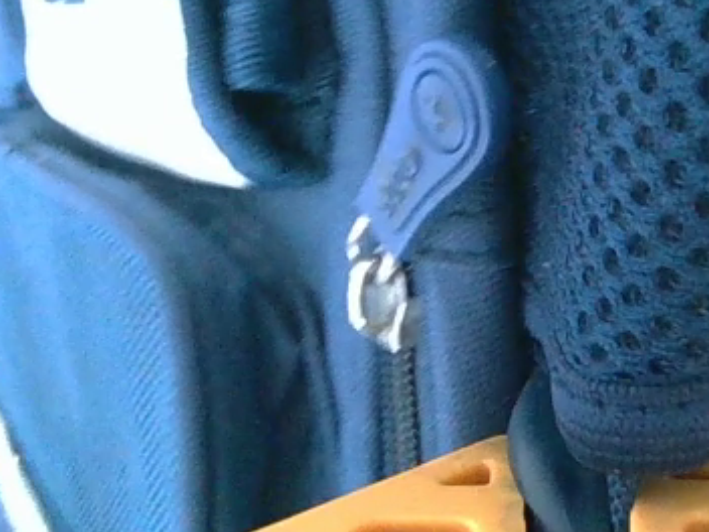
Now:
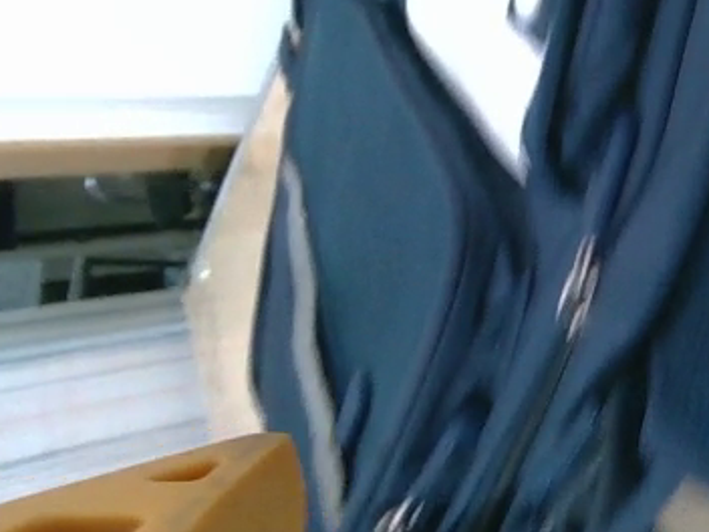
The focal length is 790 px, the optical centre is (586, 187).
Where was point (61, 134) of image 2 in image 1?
out of view
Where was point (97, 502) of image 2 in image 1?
on the gripper
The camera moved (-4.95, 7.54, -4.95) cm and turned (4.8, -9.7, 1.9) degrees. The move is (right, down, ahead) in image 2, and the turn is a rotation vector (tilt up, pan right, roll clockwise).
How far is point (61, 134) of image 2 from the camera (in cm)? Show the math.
Match in image 1: out of view, so can't triangulate
Depth ≈ 63.7 cm
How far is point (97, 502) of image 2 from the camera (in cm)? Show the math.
Match in image 1: it moves with the camera, so can't triangulate
Depth ≈ 7.3 cm
